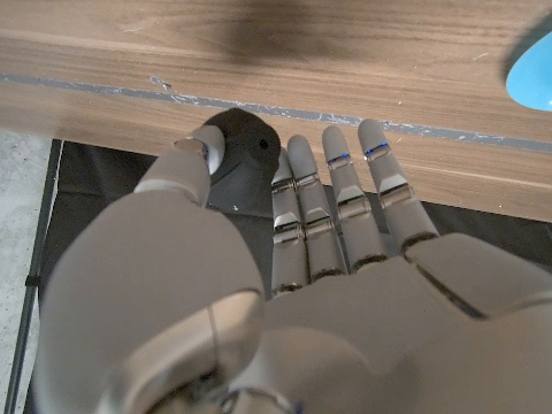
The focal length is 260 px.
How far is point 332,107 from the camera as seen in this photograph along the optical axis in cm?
26.1

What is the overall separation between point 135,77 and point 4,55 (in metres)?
0.158

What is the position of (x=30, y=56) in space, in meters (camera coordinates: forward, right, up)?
(0.304, -0.271, 0.152)

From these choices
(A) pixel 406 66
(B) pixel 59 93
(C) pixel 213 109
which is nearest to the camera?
(A) pixel 406 66

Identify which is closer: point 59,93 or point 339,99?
point 339,99

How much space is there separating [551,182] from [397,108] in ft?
0.821

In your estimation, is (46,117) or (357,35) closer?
(357,35)

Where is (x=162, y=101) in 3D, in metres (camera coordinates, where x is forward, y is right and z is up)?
(0.338, -0.143, 0.123)

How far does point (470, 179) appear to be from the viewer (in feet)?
1.154

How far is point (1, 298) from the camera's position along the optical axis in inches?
28.12

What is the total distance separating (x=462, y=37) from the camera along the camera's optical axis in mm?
156

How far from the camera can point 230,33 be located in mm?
200

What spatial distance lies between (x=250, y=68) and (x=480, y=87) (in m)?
0.187

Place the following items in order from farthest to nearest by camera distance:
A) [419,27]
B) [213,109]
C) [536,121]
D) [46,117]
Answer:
1. [46,117]
2. [213,109]
3. [536,121]
4. [419,27]

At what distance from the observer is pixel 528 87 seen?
16.8 centimetres

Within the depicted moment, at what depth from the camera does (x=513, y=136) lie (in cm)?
23.7

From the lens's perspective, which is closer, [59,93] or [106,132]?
[59,93]

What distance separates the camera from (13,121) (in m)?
0.567

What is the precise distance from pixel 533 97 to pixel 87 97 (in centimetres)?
49.0

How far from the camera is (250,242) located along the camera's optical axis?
0.562 metres

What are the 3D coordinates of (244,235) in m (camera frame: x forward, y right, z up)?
(0.568, -0.068, -0.058)

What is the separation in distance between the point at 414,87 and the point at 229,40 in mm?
153

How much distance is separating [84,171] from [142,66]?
521 millimetres
